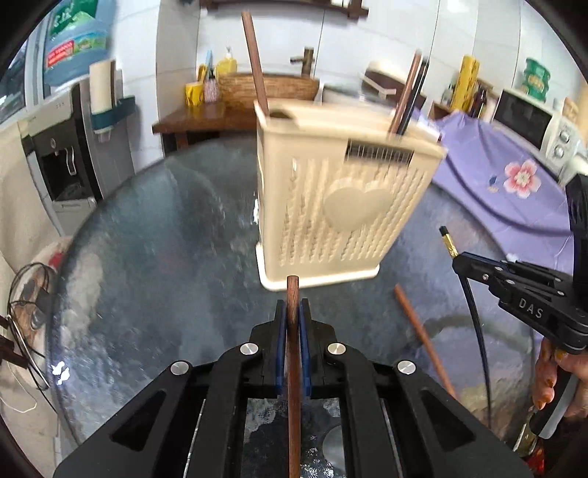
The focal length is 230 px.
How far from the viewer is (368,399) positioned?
49mm

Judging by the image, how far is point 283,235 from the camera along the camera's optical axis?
16.7cm

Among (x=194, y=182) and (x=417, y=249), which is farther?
(x=194, y=182)

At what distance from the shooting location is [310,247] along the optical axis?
0.600 feet

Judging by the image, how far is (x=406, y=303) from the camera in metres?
0.220

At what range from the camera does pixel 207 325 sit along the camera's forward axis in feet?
0.608

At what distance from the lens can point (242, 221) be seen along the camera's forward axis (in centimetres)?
28.5

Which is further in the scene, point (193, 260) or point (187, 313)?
point (193, 260)

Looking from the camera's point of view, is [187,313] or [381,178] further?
[187,313]

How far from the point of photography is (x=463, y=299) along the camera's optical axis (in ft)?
0.775

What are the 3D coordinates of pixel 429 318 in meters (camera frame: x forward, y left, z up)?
(0.213, -0.153, -0.081)

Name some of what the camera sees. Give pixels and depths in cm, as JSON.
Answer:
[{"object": "brown chopstick", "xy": [293, 368], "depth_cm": 11.3}, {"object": "table", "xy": [165, 257], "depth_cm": 23.0}]

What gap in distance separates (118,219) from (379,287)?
0.370m

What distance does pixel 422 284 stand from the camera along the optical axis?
0.248 metres

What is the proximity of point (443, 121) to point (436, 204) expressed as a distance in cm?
75.9

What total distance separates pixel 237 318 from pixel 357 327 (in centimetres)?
11.4

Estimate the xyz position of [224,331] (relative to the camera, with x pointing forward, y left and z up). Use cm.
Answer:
(18.4, 6.1, -7.5)

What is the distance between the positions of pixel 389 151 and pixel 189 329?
0.213 m
